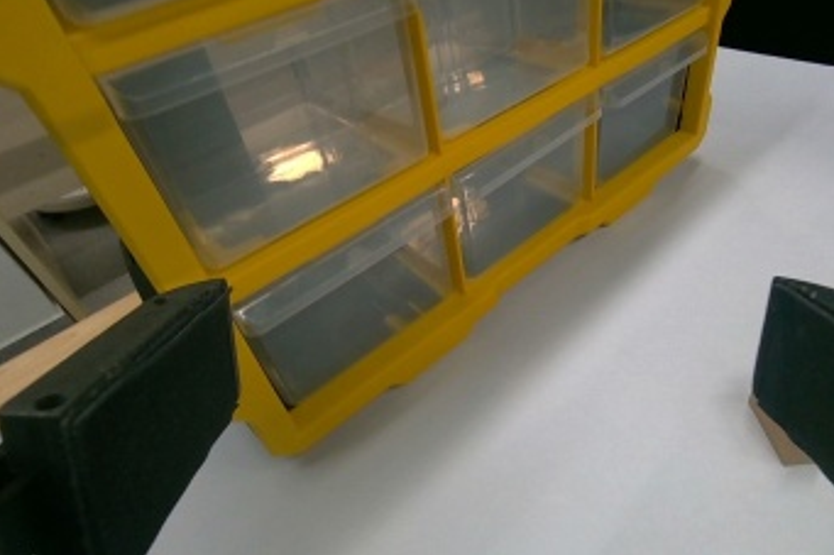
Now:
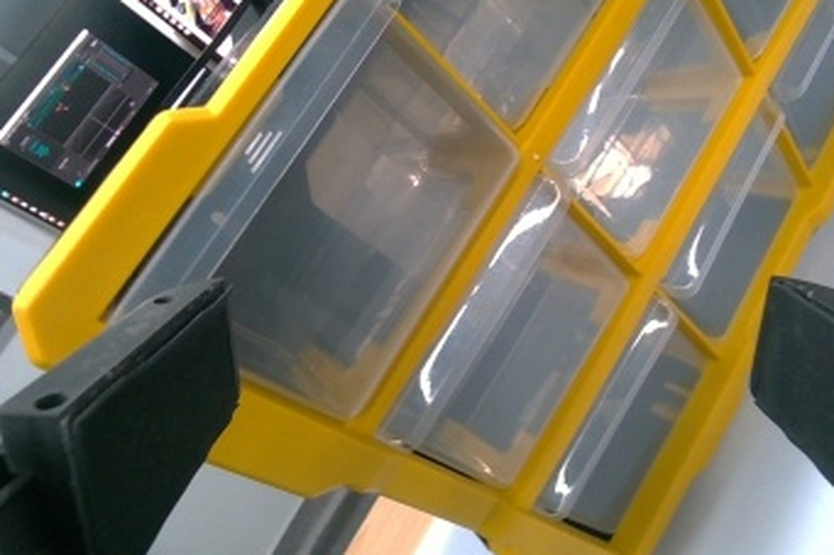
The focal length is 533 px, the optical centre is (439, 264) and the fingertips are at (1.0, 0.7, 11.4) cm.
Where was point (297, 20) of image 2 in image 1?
out of view
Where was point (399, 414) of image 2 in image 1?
[136, 73]
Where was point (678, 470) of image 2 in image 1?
[380, 371]
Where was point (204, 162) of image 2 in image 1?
out of view
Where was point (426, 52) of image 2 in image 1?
out of view
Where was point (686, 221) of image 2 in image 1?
[495, 140]
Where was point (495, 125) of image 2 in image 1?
out of view
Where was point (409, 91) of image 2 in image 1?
out of view
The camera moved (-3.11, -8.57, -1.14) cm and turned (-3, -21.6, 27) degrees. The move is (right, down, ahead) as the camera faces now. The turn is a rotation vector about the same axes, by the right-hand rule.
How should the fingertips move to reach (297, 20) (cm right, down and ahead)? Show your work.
In image 1: out of view, so can't triangulate
Depth ≈ 14.4 cm
Right of the camera = (x − centre x) × depth / focal length = (297 − 439) × 14.4 / 533 = -3.8 cm
Down from the camera = (y − centre y) × depth / focal length = (20 − 264) × 14.4 / 533 = -6.6 cm
Offset = (right, down, depth) − fingertips = (-3.8, -6.6, 14.4) − (1.0, 0.7, 11.4) = (-4.8, -7.3, 3.0) cm
Would the fingertips close on that exact spot? no
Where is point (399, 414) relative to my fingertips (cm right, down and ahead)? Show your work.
In image 1: (136, 73)
Lens distortion: small
Corrected for the turn = (136, 73) rotated by (3, 21.6, -27) degrees = (306, 168)
Parallax in y = 168 − 414 = -246 px
Pixels from centre = 168 − 264 = -96 px
Depth = (focal length × move down − pixels from centre × move ahead) / parallax = (533 × (-8.57) − (-96) × (-1.14)) / (-246) = (-4567.81 − 109.44) / (-246) = -4677.25 / (-246) = 19.0 cm
Right of the camera = (x − centre x) × depth / focal length = (399 − 439) × 19.0 / 533 = -1.4 cm
Down from the camera = (y − centre y) × depth / focal length = (414 − 264) × 19.0 / 533 = 5.3 cm
Offset = (right, down, depth) − fingertips = (-1.4, 5.3, 19.0) − (1.0, 0.7, 11.4) = (-2.4, 4.6, 7.6) cm
Would the fingertips close on that exact spot? no
